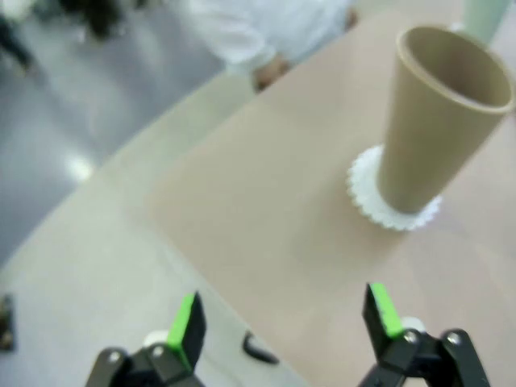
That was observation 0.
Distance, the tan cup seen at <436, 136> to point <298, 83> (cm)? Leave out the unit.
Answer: 24.2
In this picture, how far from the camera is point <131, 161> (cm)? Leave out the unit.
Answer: 140.0
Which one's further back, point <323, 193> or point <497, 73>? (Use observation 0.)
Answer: point <323, 193>
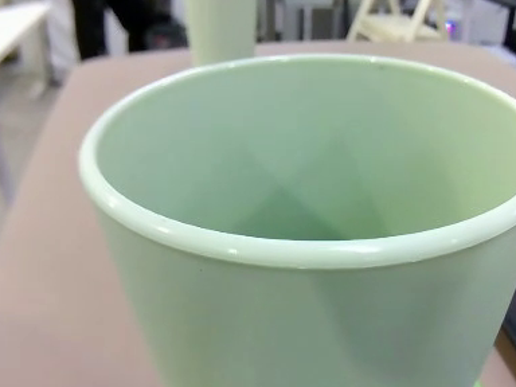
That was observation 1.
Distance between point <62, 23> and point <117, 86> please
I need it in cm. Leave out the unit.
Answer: 243.5
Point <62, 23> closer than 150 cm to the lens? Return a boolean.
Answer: false
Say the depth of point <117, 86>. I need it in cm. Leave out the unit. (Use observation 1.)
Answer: 53.5
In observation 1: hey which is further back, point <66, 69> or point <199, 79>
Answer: point <66, 69>
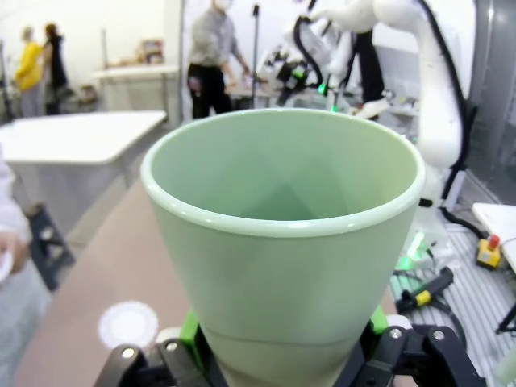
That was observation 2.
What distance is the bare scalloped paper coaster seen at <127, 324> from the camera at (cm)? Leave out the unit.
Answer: 39.9
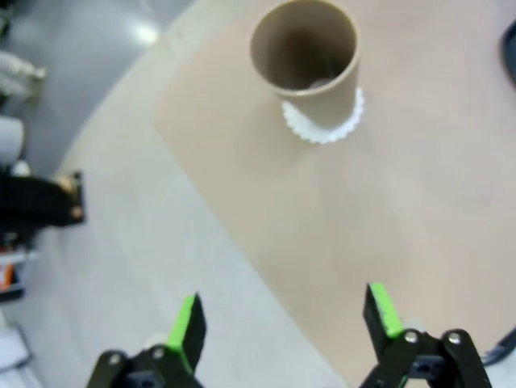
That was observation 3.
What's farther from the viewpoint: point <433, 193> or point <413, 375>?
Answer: point <433, 193>
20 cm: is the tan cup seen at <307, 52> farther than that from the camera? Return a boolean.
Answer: true
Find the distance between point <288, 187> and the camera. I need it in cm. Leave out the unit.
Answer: 35.7
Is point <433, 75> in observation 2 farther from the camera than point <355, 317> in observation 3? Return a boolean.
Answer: true
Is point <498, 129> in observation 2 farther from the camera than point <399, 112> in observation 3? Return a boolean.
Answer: true
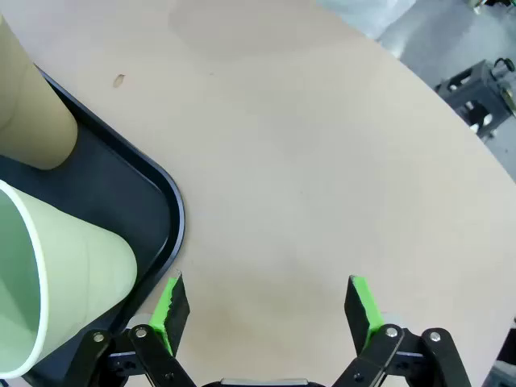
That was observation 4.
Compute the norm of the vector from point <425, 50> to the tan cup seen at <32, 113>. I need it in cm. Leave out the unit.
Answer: 193.4
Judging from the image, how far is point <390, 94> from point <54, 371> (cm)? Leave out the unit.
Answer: 46.0
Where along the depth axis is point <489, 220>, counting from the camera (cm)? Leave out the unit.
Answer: 29.1
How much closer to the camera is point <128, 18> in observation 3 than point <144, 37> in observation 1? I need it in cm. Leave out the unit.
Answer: 68.5
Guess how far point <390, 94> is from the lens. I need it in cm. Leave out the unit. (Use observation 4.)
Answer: 29.6
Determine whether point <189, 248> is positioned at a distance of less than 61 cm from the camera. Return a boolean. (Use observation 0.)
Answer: true
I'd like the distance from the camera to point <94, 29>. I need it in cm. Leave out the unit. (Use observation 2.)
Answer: 340.2
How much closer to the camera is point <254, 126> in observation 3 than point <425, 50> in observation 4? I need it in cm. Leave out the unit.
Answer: 105.6
